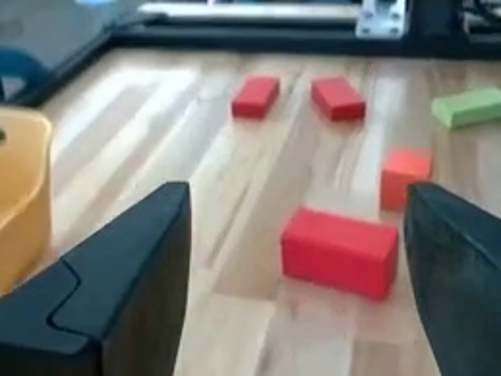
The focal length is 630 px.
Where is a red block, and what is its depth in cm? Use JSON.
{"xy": [341, 250], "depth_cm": 33.6}
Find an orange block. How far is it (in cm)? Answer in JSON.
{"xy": [409, 163], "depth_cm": 40.9}
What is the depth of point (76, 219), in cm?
42.7
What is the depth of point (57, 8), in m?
3.987
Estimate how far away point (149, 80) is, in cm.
64.5
